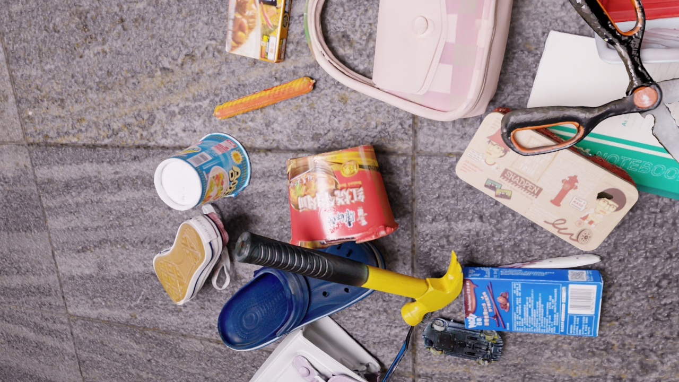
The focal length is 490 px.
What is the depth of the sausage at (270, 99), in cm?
65.4
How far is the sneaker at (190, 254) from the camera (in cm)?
72.9
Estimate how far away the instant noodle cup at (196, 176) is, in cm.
66.8
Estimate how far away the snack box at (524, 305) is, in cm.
60.3
